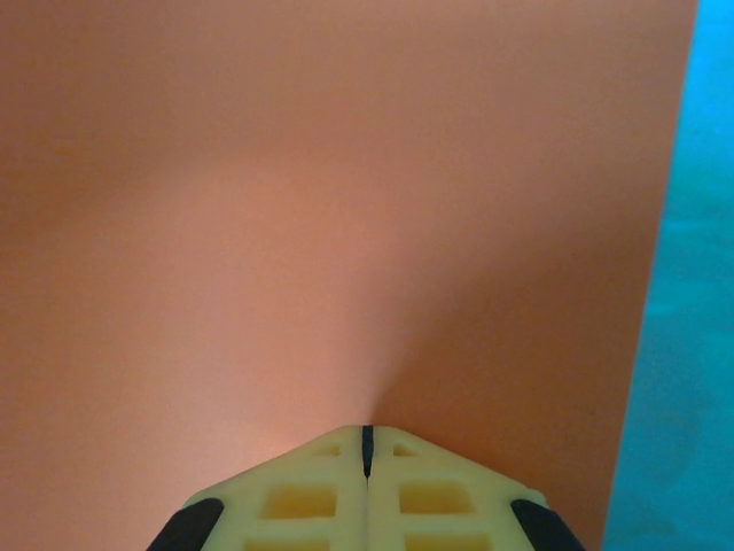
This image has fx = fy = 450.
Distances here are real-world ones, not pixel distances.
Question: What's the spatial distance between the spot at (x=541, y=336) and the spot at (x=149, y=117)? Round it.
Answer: 10 cm

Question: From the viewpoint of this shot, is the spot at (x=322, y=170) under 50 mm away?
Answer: No

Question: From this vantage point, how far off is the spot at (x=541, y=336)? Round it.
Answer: 8 cm

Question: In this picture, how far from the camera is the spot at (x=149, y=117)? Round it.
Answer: 11 cm

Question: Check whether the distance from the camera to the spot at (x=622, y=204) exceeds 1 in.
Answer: Yes

